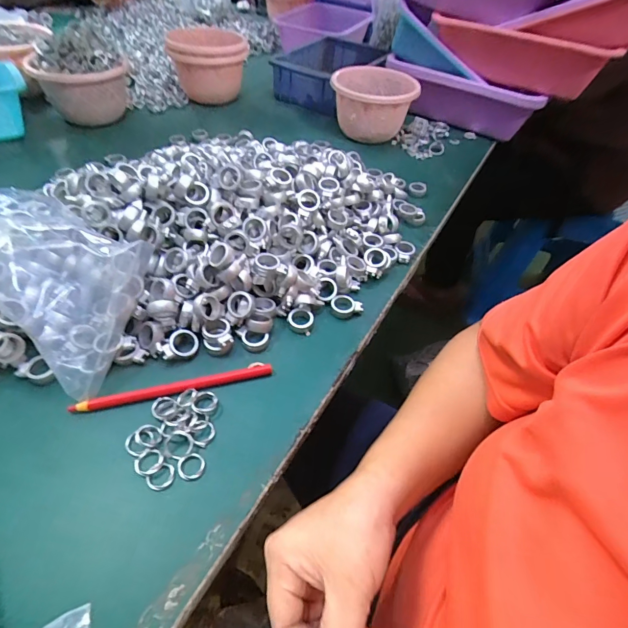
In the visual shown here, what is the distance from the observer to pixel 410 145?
63.9 cm

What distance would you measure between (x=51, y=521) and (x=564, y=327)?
0.355 m

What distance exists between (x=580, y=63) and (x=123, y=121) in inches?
28.94

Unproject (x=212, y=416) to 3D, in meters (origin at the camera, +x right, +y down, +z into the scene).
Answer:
(-0.085, 0.086, 0.324)

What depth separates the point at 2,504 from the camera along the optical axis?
27.6 centimetres

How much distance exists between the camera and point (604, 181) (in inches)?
33.67

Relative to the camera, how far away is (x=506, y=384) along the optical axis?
0.891 feet

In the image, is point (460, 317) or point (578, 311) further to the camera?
point (460, 317)

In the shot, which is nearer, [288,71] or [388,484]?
[388,484]

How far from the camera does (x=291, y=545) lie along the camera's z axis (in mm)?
230

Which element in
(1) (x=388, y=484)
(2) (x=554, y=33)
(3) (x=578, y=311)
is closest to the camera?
(3) (x=578, y=311)

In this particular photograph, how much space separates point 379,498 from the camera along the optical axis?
0.242m

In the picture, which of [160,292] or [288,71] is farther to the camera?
[288,71]

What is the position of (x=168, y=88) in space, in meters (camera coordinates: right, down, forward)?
(-0.296, -0.459, 0.784)

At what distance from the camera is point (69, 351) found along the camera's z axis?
340mm

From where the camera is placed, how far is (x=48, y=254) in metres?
0.381

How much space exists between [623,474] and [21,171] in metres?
0.785

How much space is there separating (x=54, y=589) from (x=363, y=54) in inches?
36.91

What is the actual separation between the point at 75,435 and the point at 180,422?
0.084 meters

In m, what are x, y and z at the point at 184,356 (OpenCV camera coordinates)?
(-0.119, 0.039, 0.354)

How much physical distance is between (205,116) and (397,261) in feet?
1.739

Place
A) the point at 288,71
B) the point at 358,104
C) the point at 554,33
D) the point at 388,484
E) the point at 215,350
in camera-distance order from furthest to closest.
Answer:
1. the point at 288,71
2. the point at 358,104
3. the point at 554,33
4. the point at 215,350
5. the point at 388,484

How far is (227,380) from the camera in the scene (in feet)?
1.143
